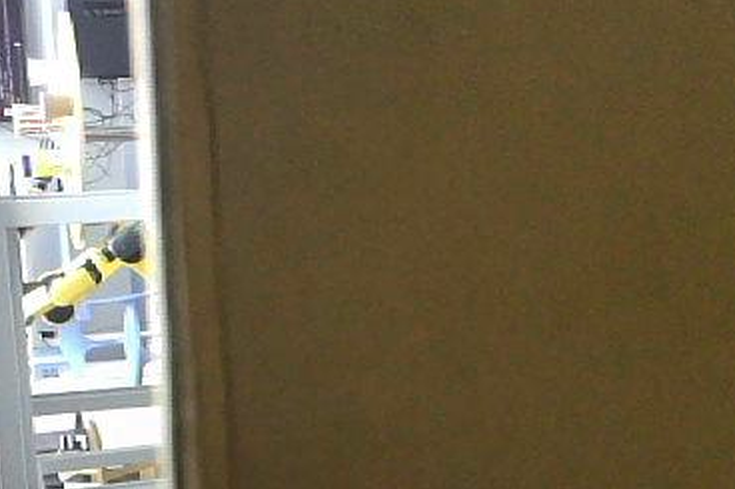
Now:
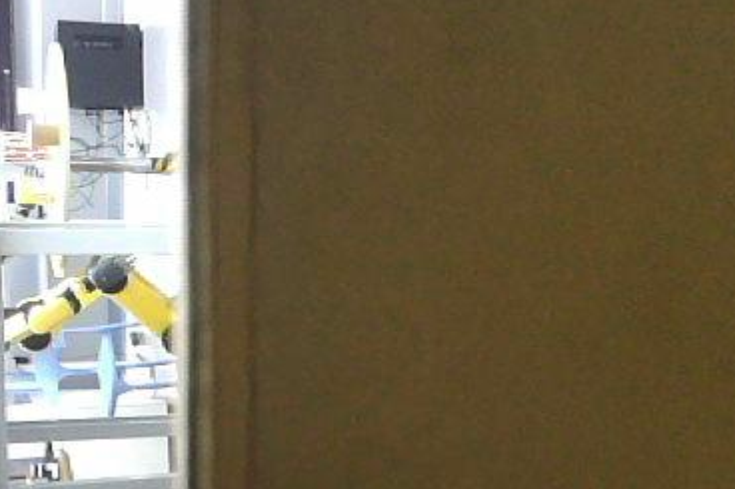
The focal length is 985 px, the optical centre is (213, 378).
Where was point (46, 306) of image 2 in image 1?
[68, 278]
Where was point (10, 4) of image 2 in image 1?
out of view
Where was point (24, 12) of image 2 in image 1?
out of view
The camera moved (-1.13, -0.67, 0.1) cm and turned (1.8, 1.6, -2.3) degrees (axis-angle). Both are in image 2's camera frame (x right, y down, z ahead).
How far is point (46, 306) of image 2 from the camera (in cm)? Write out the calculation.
Same point in image 1: (68, 278)
Lens distortion: small
Without the rotation = (68, 278) rotated by (-1.8, -1.6, 2.3) degrees = (44, 302)
Disparity in y = 302 − 306 = -4 px, too small to triangulate
Depth by eye ≈ 365.1 cm
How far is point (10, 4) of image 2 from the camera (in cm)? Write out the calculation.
Same point in image 1: out of view, so can't triangulate
Depth by eye ≈ 515.0 cm
